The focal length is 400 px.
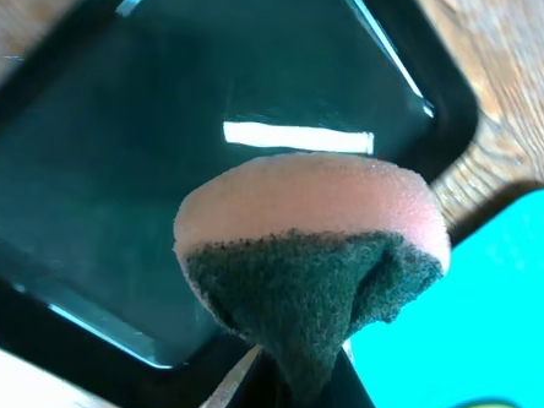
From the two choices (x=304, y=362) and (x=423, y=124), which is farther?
(x=423, y=124)

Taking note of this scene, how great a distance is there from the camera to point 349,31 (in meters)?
0.23

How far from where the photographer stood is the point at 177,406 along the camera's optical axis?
0.842 ft

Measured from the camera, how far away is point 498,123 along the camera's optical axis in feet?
0.89

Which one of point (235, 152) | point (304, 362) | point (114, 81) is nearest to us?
point (304, 362)

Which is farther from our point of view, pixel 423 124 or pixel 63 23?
pixel 423 124

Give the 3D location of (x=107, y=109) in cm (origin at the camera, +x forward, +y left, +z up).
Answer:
(21.6, 8.6, 4.9)

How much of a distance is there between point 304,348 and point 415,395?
337 millimetres

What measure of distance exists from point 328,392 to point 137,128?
192mm

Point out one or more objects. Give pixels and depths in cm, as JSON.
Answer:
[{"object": "black tray", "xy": [91, 199], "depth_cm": 22.9}, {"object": "turquoise tray", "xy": [532, 283], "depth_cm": 32.7}]

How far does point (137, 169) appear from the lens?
22.9 cm

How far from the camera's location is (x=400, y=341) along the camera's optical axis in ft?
1.04

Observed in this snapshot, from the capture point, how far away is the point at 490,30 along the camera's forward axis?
0.25m

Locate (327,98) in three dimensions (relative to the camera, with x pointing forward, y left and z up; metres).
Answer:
(0.238, -0.034, 0.063)

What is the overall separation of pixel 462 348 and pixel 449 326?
33 mm

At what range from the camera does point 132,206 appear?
9.27 inches

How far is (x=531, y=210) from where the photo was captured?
0.959 feet

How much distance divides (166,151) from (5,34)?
0.293ft
